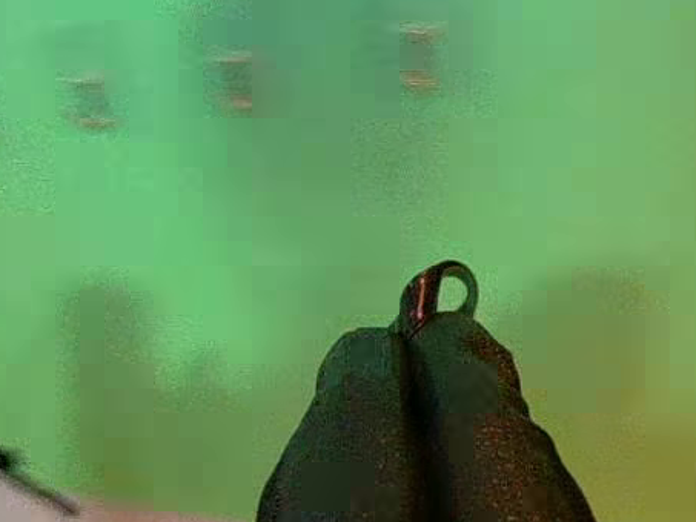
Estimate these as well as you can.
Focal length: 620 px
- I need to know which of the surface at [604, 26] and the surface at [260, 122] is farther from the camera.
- The surface at [260, 122]
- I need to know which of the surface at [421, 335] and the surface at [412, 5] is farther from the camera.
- The surface at [412, 5]
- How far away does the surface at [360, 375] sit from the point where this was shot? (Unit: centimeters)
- 7.6 centimeters
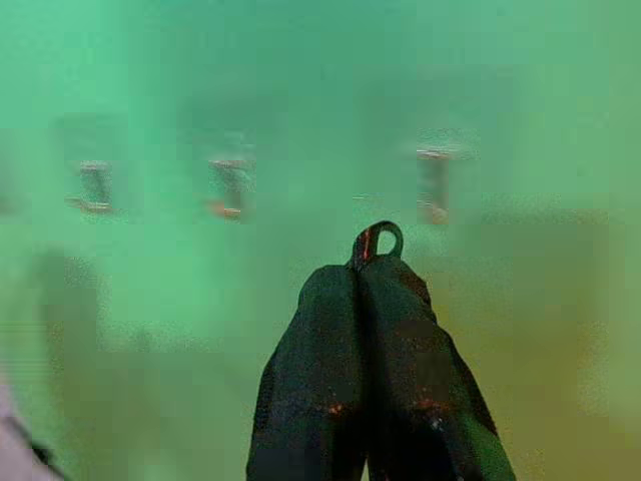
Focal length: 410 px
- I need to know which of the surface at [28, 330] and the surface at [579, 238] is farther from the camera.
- The surface at [28, 330]
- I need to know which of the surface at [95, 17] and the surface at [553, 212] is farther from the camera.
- The surface at [95, 17]
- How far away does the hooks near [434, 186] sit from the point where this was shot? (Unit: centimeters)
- 14.4 centimeters
